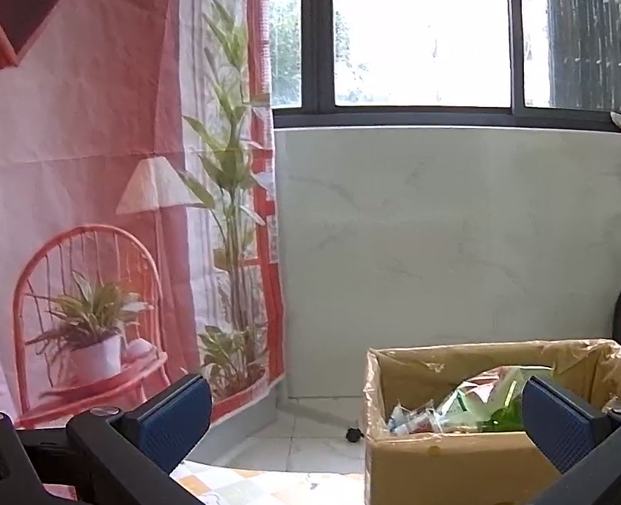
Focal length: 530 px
From where the picture was taken, the checked tablecloth at pixel [269, 492] is about 67 cm away.
Seen from the camera, the open cardboard box at pixel [445, 475] lies at a depth of 39 cm.
In camera coordinates, the pink printed backdrop at pixel [23, 133] has a depth of 88 cm.
From the camera's viewpoint, the closer of the surface at [342, 51] and the surface at [131, 130] is the surface at [131, 130].
The Euclidean distance from the open cardboard box at pixel [445, 475] to the pink printed backdrop at pixel [23, 133] measures 92 cm.
Along the camera's viewing axis, the surface at [602, 100] is 182 cm out.
